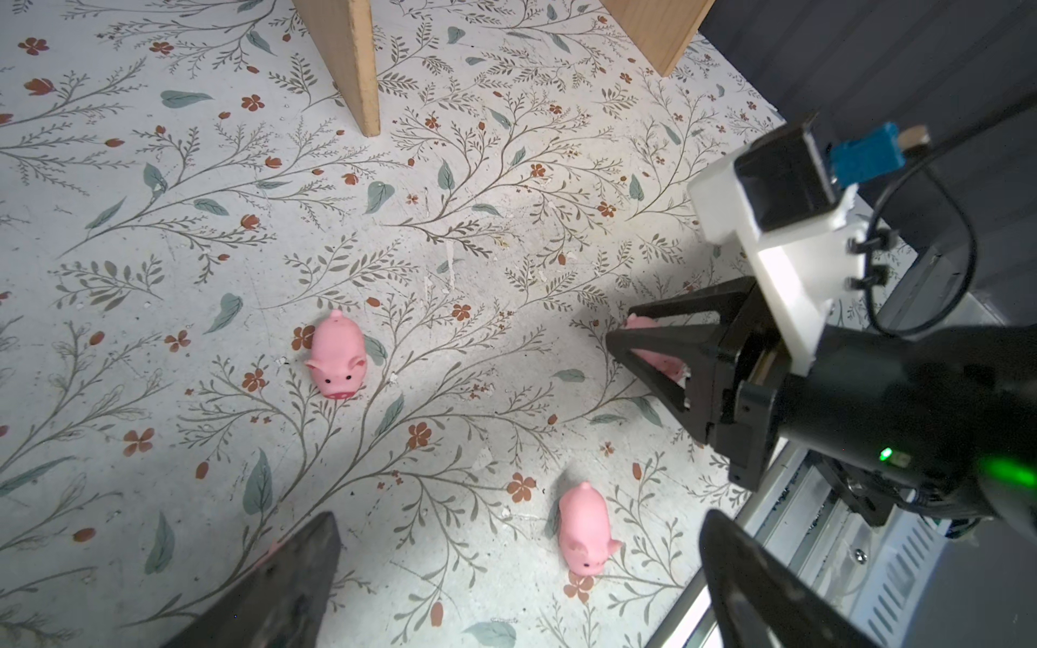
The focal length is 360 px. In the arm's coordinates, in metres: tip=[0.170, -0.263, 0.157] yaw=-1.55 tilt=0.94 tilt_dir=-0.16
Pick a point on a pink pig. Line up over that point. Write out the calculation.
Pink pig: pixel (336, 363)
Going straight down, the gripper lands at: (457, 524)
Offset right in the image ≈ -0.079 m
Offset up in the image ≈ 0.080 m
Image right, in the arm's axes = (cos(yaw), sin(yaw)) = (cos(-1.55), sin(-1.55)) = (0.021, -1.000)
Image up, in the arm's axes = (-sin(yaw), cos(yaw)) = (1.000, 0.021)
Move = offset right × image right + offset up × image up = -0.079 × (0.021, -1.000) + 0.080 × (1.000, 0.021) = (0.078, 0.081) m
Target = tip + move = (0.170, -0.263) + (0.078, 0.081) = (0.248, -0.182) m
Length of the move = √(0.078² + 0.081²) = 0.112 m
Lined up before moving (within 0.02 m)? 0.112 ≥ 0.02, so no
